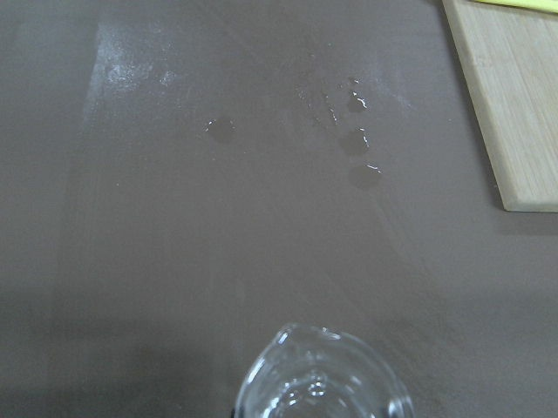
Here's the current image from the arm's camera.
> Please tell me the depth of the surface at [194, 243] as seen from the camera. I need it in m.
About 0.286 m.
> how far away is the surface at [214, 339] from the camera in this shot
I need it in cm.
Roughly 25.6 cm from the viewpoint.
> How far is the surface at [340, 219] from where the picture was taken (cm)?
About 30.0 cm from the camera.
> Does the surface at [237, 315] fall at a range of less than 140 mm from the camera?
no
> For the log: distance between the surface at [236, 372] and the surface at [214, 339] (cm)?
I get 2.4 cm.
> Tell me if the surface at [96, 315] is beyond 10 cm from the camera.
yes
